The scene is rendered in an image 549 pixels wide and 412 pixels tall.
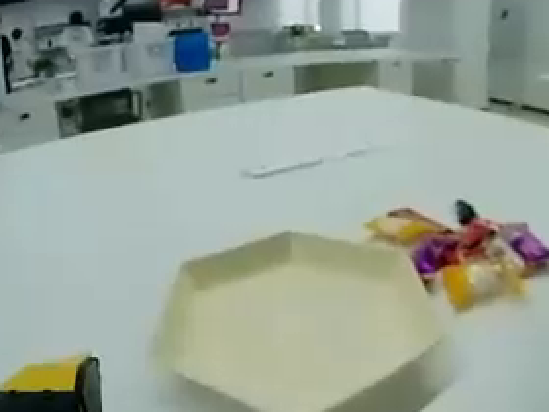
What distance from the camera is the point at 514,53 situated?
13.824 feet

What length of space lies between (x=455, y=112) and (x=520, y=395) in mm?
954

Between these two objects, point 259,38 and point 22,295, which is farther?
point 259,38

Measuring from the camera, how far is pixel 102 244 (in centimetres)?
47.3

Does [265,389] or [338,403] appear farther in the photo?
[265,389]

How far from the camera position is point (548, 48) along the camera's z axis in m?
3.798

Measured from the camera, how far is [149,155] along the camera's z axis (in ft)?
2.650

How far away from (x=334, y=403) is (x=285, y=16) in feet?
22.671

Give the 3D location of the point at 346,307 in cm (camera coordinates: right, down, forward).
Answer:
(5.8, 8.4, 33.3)

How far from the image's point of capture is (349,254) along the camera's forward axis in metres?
0.372

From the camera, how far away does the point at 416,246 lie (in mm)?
393

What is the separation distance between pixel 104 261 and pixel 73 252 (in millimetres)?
56

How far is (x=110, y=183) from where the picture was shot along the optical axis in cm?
67.0

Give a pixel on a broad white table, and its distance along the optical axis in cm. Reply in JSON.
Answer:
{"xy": [75, 250], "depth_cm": 46.3}

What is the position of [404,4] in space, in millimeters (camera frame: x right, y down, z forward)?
(1500, -2411, 4365)

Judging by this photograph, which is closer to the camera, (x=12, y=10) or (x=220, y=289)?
(x=220, y=289)

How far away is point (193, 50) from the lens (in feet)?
8.300

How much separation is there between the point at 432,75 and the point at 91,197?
4321mm
